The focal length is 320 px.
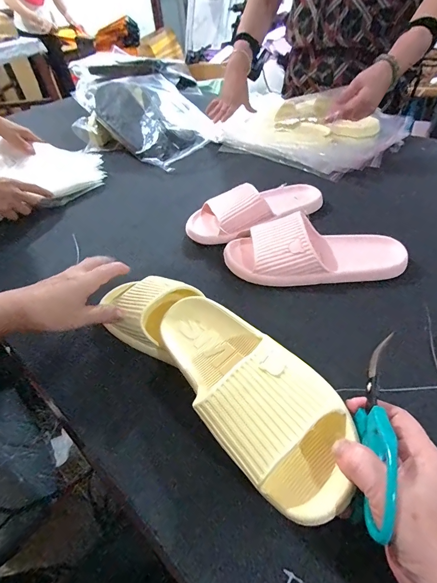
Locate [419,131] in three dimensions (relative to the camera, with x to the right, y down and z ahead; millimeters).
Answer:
(764, -609, 1204)

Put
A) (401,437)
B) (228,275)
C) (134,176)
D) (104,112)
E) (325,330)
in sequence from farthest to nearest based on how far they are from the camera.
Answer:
(104,112) > (134,176) > (228,275) > (325,330) > (401,437)

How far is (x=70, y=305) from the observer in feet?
1.14

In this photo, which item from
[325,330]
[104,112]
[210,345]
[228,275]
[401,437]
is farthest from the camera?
[104,112]

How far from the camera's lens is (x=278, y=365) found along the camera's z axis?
270mm

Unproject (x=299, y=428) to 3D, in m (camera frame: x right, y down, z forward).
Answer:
(0.062, 0.106, 0.244)

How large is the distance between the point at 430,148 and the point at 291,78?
1.466ft

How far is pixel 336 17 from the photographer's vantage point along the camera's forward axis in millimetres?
768

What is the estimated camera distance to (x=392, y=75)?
0.62 m

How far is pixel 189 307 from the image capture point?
37.8 centimetres

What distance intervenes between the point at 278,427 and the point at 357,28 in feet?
3.13

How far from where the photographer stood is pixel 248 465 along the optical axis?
0.785 feet

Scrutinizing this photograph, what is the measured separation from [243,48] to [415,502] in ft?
3.58

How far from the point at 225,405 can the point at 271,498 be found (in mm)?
77

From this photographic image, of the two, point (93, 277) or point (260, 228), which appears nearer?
point (93, 277)

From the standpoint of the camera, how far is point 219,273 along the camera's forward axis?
497 millimetres

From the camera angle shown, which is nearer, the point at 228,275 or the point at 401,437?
the point at 401,437

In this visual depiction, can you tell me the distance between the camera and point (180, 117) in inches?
32.88

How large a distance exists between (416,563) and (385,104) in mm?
1026

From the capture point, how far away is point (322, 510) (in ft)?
0.76

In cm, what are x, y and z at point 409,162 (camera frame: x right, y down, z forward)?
(43.2, -29.3, 71.6)

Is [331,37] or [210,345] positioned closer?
[210,345]

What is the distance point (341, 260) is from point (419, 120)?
1.09m
